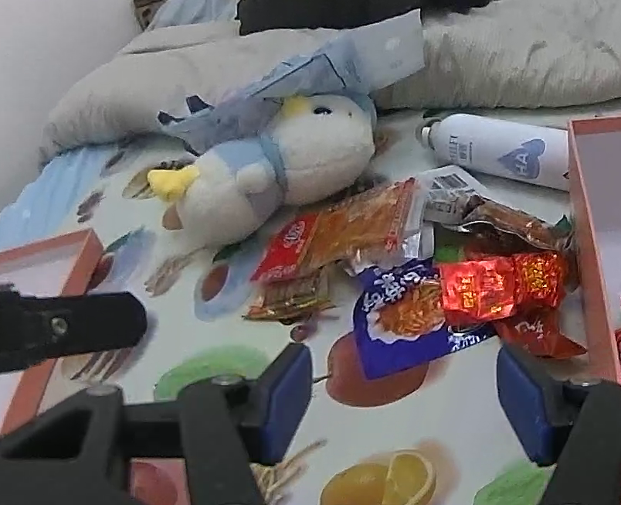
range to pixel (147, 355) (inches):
20.6
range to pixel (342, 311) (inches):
19.8
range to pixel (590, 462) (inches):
2.6
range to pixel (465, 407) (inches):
15.3
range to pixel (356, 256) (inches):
19.6
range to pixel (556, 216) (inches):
20.0
